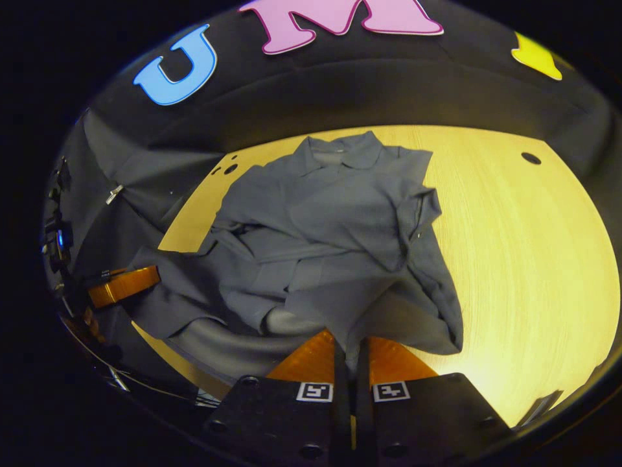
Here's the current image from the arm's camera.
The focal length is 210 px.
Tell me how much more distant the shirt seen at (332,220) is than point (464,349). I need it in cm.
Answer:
11.5 centimetres
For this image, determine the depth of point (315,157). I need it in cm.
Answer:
46.2 centimetres
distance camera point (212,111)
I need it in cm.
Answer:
47.4 centimetres
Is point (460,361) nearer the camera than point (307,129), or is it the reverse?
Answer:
point (460,361)
